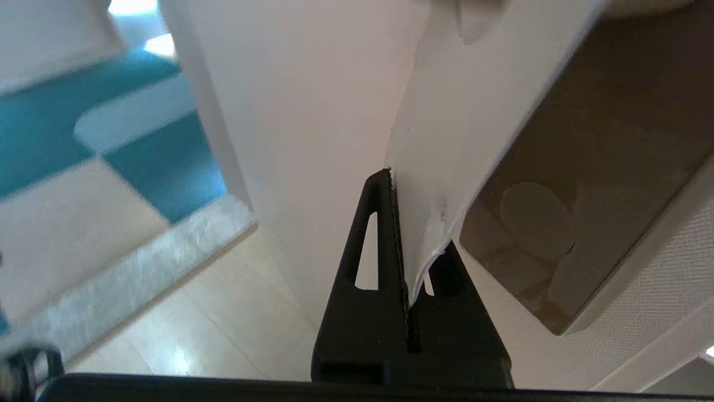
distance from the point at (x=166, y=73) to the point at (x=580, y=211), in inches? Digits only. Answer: 117.1
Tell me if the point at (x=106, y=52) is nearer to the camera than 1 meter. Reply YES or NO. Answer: NO
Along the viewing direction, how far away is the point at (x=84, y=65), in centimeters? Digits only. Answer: 276.5
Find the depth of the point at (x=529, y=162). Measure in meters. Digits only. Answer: 0.148
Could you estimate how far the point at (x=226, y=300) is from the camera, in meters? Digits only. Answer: 1.178
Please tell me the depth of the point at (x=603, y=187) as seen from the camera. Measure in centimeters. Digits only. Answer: 12.7
